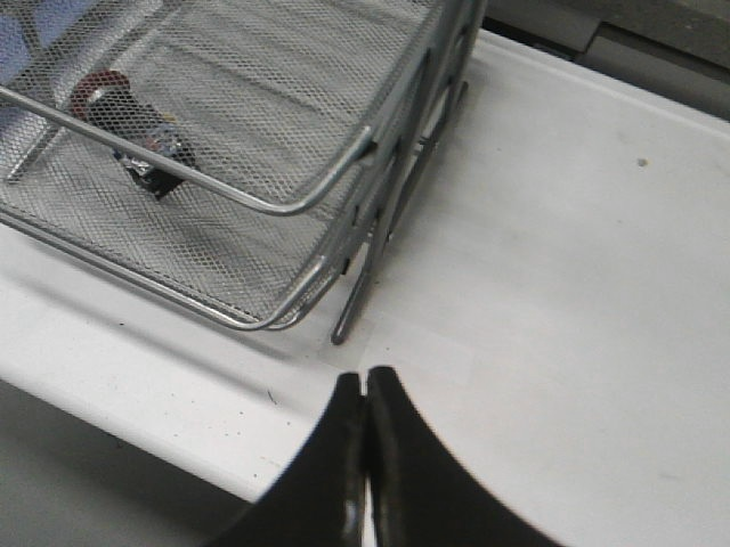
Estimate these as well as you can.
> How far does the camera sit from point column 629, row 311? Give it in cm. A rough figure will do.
~43 cm
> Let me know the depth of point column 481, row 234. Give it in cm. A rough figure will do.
~45 cm
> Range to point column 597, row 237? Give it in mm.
~462 mm
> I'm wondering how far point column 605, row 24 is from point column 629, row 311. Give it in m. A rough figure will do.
~0.27 m
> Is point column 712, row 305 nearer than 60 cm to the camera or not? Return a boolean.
True
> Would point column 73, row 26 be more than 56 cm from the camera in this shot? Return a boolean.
False
